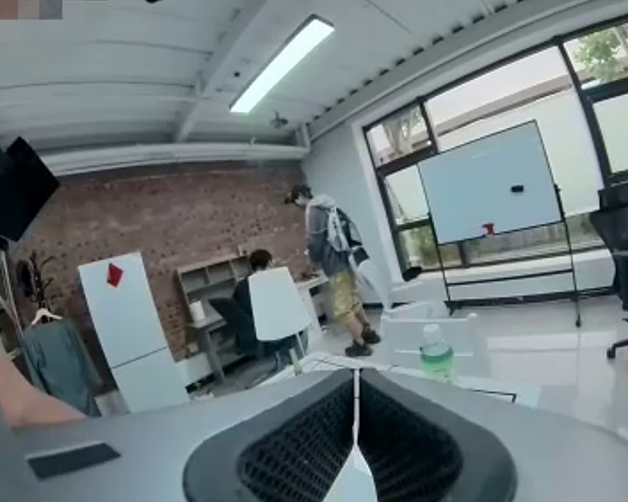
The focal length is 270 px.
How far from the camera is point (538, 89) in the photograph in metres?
1.88

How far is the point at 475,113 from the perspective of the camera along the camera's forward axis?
244.4 centimetres

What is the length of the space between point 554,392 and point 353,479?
1545 millimetres

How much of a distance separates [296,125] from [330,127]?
0.53m

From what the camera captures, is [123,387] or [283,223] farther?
[283,223]

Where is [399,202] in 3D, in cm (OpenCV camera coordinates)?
(114.7, -66.4, 346.4)

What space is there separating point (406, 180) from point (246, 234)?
2204 millimetres

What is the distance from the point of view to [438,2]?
1.56 meters

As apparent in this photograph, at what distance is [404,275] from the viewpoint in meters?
3.35

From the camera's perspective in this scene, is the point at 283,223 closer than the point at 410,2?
No

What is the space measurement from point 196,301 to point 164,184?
1.36 m

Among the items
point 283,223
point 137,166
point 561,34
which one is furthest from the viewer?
point 283,223

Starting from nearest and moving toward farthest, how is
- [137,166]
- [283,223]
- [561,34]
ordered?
[561,34] < [137,166] < [283,223]

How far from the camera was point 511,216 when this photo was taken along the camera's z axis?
1939mm

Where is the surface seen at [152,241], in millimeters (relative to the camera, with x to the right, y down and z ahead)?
(-1748, -95, 2739)

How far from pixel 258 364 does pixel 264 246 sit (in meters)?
1.50

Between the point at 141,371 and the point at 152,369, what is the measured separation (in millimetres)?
90

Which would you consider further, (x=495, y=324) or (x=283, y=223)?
(x=283, y=223)

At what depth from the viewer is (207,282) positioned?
297.8 cm

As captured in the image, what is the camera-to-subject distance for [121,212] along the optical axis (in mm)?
2564

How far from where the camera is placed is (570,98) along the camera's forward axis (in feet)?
5.43

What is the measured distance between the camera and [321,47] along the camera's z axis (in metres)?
2.07

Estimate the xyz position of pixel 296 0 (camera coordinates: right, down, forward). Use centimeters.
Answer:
(-18.3, -173.0, 146.5)
